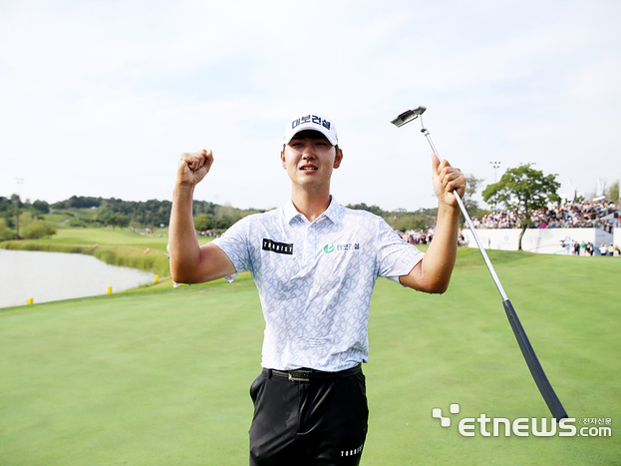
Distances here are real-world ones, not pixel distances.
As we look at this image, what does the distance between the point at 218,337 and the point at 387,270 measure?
6125 mm

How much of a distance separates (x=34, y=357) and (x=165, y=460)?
418 centimetres

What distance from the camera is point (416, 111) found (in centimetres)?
246

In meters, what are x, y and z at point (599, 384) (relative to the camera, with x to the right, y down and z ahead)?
(3.50, 1.84, 5.31)

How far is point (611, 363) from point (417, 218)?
229ft

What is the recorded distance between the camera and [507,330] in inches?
314

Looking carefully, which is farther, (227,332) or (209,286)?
(209,286)

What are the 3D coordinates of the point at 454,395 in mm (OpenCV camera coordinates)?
(1653, 1874, 5010)

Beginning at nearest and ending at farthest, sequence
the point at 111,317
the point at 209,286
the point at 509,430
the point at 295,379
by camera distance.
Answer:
1. the point at 295,379
2. the point at 509,430
3. the point at 111,317
4. the point at 209,286

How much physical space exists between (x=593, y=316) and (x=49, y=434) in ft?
31.1

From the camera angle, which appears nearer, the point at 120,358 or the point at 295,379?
the point at 295,379

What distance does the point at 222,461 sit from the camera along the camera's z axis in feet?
11.7

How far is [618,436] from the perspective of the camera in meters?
4.02

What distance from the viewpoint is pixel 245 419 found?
14.4 ft

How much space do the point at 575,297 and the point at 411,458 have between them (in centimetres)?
900

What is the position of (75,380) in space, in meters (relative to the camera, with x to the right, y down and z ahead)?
(-3.06, 1.92, 5.54)

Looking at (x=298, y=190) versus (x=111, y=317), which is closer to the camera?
(x=298, y=190)

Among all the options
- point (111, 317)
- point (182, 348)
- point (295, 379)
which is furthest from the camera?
point (111, 317)

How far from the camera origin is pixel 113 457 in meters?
3.64

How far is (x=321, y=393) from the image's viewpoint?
191 cm

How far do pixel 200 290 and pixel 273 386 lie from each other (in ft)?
41.3

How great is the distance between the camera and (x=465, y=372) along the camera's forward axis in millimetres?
5793

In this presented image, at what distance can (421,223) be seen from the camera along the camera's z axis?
209 ft
